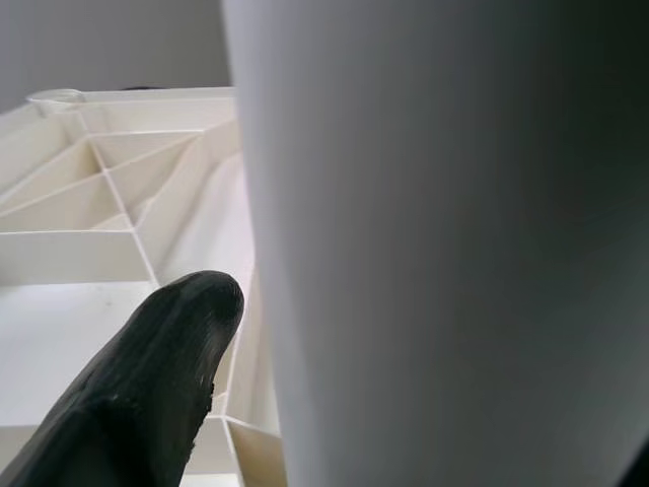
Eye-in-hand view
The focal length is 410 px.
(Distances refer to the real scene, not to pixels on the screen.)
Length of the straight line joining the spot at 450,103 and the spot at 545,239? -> about 27 millimeters
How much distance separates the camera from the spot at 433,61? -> about 70 millimeters
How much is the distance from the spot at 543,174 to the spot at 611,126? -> about 11 millimeters
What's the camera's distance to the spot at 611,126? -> about 62 millimeters
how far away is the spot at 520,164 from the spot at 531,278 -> about 18 millimeters
